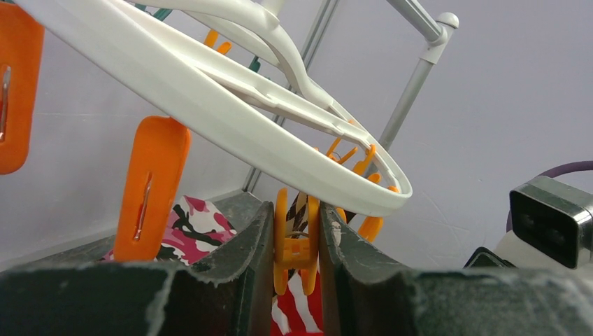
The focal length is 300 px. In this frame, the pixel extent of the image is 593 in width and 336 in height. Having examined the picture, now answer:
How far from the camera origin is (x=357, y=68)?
775 millimetres

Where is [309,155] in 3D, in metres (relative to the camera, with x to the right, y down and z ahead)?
(0.003, -0.005, 0.108)

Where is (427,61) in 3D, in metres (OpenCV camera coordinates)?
(0.177, -0.150, 0.421)

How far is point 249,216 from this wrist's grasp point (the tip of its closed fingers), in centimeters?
70.4

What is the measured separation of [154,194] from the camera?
11.3 cm

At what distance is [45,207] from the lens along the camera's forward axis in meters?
0.469

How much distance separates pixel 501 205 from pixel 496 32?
374 millimetres

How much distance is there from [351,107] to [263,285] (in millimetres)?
743

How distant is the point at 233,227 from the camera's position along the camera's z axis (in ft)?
2.477

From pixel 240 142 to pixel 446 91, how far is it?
70.9 cm

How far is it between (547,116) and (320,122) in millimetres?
620

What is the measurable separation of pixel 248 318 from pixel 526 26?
0.787m

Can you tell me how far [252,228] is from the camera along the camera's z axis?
105 mm

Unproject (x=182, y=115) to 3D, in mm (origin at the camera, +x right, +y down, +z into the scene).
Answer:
(-37, -17, 92)

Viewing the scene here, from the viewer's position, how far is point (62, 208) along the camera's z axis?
1.624 feet

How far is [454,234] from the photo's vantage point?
2.373ft

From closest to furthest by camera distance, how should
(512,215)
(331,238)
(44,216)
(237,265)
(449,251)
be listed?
(237,265) < (331,238) < (512,215) < (44,216) < (449,251)

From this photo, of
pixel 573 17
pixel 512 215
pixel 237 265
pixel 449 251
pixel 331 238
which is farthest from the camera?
pixel 449 251

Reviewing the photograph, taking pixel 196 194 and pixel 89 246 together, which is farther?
pixel 196 194

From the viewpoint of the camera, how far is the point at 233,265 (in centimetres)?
7.3

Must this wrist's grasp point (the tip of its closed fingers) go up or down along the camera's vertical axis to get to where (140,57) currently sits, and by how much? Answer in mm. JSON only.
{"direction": "up", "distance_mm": 51}

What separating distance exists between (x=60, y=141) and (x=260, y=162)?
1.571 feet

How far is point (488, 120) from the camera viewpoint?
660mm

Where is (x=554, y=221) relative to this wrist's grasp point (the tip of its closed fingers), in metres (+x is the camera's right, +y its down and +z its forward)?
(0.147, 0.011, 0.022)

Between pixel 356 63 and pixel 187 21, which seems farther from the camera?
pixel 356 63

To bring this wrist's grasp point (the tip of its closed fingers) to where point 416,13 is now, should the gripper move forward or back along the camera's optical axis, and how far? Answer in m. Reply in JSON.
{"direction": "forward", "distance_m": 0.178}
